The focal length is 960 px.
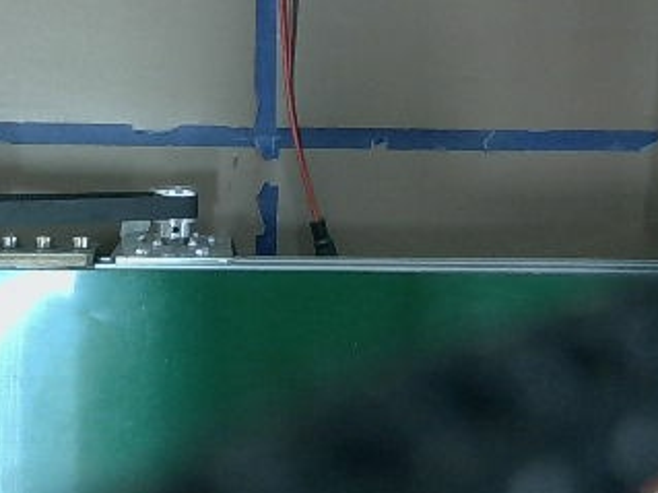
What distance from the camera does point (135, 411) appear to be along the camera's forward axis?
0.389 meters

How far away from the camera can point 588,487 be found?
136 millimetres

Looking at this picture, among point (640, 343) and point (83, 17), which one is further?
point (83, 17)

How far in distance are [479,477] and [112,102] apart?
342mm

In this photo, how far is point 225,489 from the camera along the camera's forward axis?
123 millimetres

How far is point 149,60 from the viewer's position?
1.422ft

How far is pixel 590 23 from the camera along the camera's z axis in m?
0.457

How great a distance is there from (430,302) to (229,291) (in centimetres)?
8.1

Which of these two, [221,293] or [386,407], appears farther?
[221,293]

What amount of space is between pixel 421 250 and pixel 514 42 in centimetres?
10.7

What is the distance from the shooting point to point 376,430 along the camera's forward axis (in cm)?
13.2

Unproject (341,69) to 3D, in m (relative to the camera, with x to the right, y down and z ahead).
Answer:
(0.006, -0.083, 0.445)

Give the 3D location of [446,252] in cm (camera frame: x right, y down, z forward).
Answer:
(5.5, 0.3, 46.7)

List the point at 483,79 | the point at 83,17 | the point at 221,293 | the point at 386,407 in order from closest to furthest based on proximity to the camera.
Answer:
1. the point at 386,407
2. the point at 221,293
3. the point at 83,17
4. the point at 483,79

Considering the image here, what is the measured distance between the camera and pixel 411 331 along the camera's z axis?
398 millimetres

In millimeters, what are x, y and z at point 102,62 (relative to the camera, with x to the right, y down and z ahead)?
(-105, -85, 431)

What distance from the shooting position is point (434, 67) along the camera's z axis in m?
0.451

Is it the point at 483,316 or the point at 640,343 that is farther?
the point at 483,316

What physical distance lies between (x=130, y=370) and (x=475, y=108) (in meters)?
0.201

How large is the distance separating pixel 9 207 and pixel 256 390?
12.6 centimetres

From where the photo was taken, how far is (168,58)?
434 millimetres

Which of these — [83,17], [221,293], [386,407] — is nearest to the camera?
[386,407]

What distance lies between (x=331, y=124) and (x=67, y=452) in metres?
0.188
